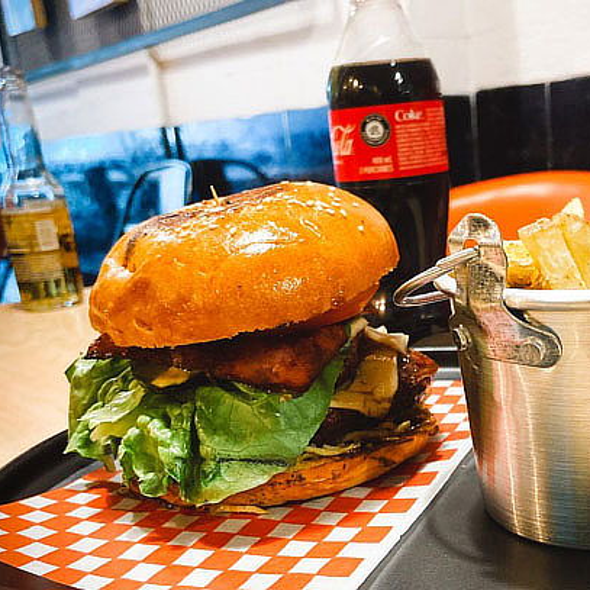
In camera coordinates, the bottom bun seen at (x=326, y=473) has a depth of 36.7 cm.
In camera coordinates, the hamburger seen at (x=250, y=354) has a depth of 37.5 cm.
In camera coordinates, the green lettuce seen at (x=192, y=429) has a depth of 37.2 cm.
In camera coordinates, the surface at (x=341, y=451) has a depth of 37.3 cm.
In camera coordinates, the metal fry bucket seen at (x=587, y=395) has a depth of 29.3 cm.
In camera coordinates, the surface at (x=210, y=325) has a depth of 35.9 cm.
